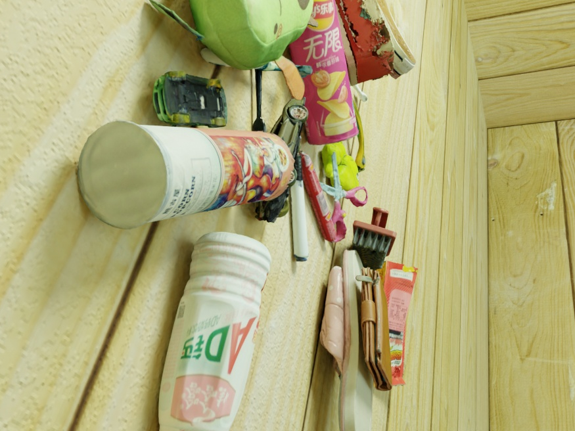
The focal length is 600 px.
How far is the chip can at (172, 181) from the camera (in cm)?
49.1
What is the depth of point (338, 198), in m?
0.838
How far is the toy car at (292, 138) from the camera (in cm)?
65.7
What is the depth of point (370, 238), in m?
0.879
